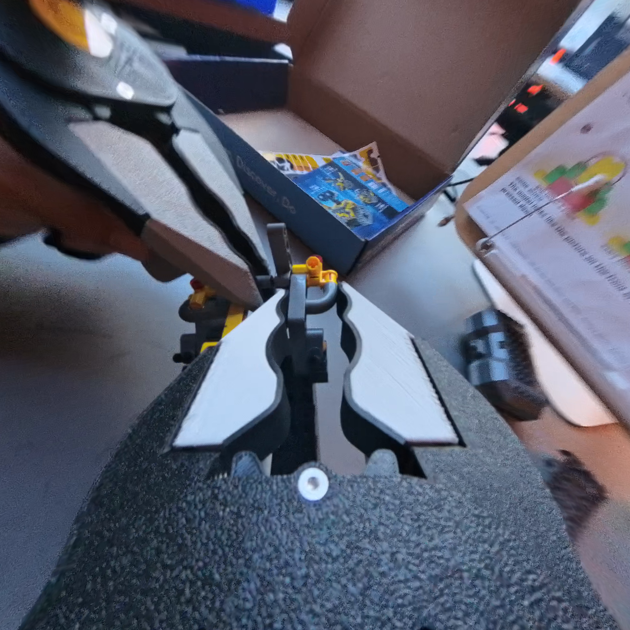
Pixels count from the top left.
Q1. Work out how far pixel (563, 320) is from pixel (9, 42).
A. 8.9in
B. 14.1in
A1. B. 14.1in

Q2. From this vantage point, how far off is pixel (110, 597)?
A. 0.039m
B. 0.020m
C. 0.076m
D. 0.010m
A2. A. 0.039m

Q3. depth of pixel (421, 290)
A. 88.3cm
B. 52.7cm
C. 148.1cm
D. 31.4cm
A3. D. 31.4cm

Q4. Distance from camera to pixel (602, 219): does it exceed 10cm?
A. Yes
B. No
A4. A. Yes

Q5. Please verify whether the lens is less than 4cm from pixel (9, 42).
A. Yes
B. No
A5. B. No

